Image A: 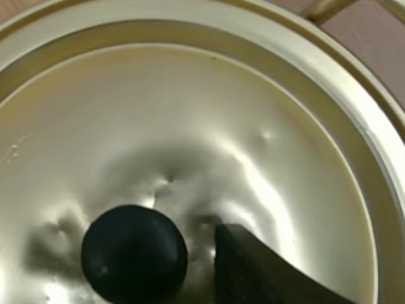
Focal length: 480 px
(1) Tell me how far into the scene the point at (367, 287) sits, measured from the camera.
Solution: In this image, the depth of the point at (367, 287) is roughly 13.8 centimetres.
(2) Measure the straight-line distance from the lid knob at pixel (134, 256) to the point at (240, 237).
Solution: The point at (240, 237) lies at a distance from the lid knob at pixel (134, 256) of about 2.5 centimetres.
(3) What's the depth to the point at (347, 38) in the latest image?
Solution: From where the picture was taken, the point at (347, 38) in the latest image is about 22.5 centimetres away.
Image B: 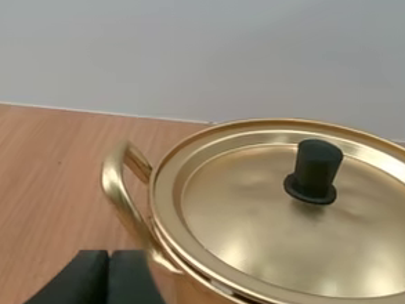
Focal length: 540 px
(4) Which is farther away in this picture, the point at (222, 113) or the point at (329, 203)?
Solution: Checking the point at (222, 113) against the point at (329, 203), the farther from the camera turns out to be the point at (222, 113).
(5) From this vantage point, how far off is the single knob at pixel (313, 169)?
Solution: In camera coordinates, the single knob at pixel (313, 169) has a depth of 26.4 centimetres.
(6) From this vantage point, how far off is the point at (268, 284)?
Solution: The estimated depth of the point at (268, 284) from the camera is 22.4 centimetres.
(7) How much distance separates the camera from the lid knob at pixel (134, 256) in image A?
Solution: The image puts the lid knob at pixel (134, 256) in image A at a depth of 10.8 centimetres.
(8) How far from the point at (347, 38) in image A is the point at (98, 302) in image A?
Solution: The point at (98, 302) in image A and the point at (347, 38) in image A are 16.4 centimetres apart.
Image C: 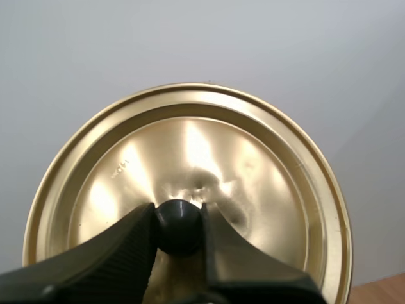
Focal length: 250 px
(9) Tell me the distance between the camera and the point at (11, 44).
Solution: The range from the camera to the point at (11, 44) is 42.6 centimetres.
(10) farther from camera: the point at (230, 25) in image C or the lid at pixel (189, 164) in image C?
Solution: Between the point at (230, 25) in image C and the lid at pixel (189, 164) in image C, the object deeper in the scene is the point at (230, 25) in image C.
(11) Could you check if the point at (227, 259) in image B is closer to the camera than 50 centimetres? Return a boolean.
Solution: true
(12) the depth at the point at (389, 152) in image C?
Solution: The point at (389, 152) in image C is at a depth of 55.1 centimetres.
